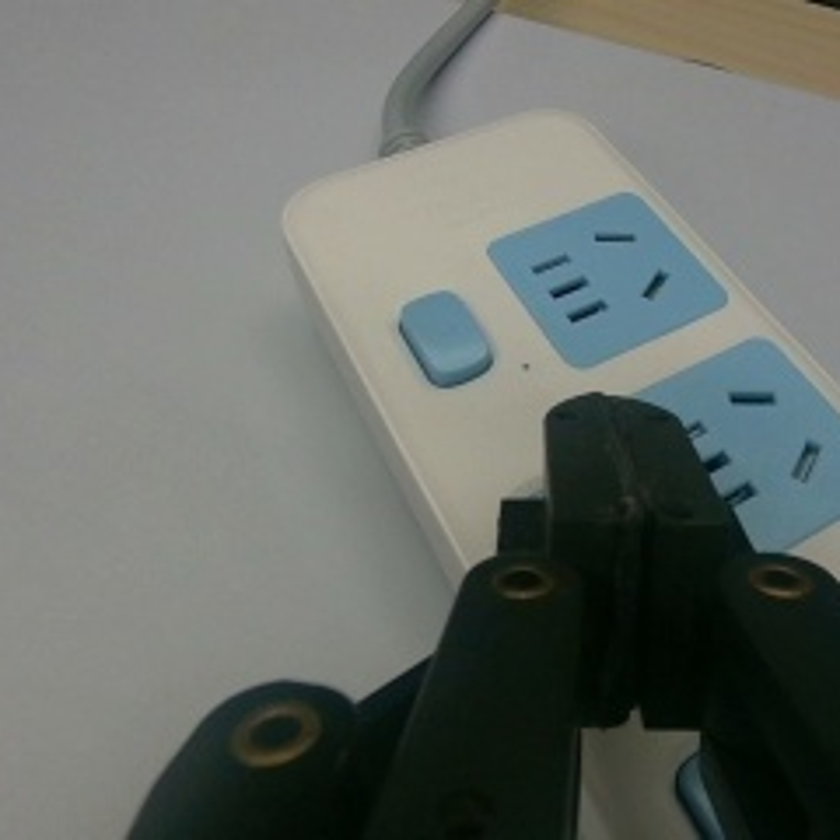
Prompt: When the white power strip is dragged toward the photo's centre, which side of it trails, left or right?
Response: Right.

Prompt: Someone sees this photo reflected in a mirror. Which half, right or left, should they look at to find the white power strip?
Response: Left.

